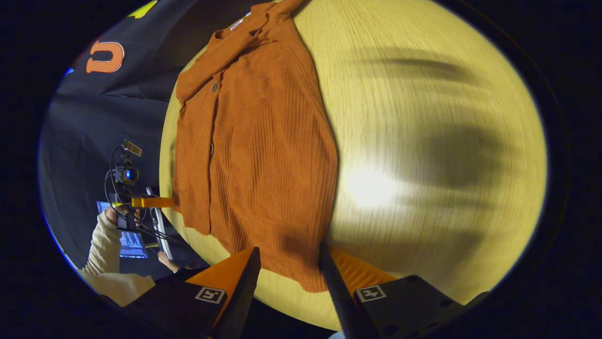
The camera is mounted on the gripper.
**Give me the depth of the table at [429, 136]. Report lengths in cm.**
9.7 cm

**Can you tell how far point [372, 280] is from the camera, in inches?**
3.0 in

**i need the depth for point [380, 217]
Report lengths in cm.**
11.6 cm

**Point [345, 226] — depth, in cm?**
13.1 cm

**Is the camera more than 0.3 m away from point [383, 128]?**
No

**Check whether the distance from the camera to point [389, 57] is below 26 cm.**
Yes

